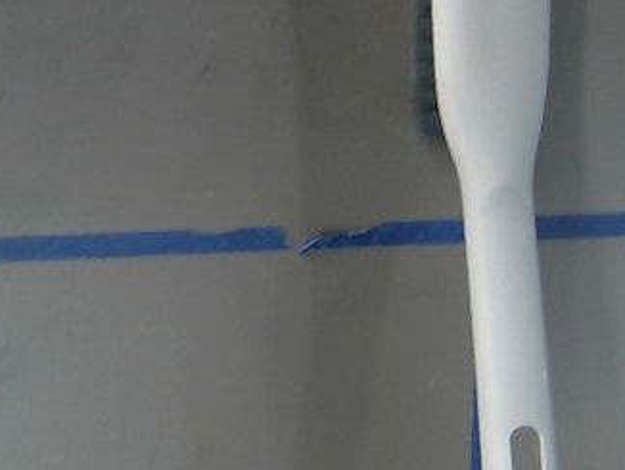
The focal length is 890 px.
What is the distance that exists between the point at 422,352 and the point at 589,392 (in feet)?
0.249

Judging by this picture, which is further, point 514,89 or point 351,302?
point 351,302

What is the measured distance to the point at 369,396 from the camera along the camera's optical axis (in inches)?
14.79

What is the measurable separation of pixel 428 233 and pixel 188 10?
12.8cm

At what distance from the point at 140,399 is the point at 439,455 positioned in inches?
5.17

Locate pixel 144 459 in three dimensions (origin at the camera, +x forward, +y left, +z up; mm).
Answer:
(368, 71, -95)

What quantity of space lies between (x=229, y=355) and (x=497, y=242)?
123 mm

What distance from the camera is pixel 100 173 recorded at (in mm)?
348

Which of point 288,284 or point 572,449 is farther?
point 572,449

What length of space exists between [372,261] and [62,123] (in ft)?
0.441

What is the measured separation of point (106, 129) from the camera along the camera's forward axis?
34.6 centimetres

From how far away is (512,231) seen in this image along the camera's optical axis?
308 mm

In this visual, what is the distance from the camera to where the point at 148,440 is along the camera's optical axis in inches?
14.46

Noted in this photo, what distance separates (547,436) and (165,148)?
0.580 feet

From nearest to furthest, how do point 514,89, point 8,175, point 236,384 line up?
point 514,89
point 8,175
point 236,384

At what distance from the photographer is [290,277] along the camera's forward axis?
36.3 cm

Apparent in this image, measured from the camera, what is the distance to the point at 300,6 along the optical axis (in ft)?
1.140

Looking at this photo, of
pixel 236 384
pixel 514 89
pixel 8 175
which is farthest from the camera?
pixel 236 384

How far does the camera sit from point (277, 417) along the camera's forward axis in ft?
1.222

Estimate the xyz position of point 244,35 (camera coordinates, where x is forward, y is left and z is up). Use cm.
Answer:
(34.7, 2.6, 7.5)

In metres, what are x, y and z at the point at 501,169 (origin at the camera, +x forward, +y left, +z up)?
(0.309, -0.063, 0.021)

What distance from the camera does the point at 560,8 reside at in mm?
360
